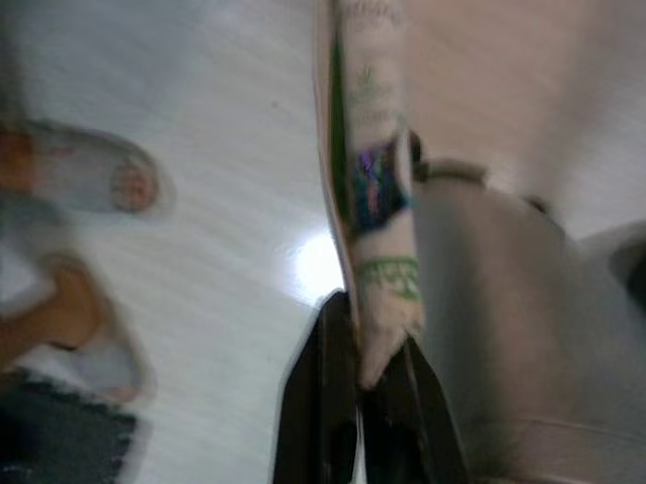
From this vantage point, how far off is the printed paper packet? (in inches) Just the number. 3.6
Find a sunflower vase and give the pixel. Not in the image
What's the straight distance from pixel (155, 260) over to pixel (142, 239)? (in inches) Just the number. 1.5
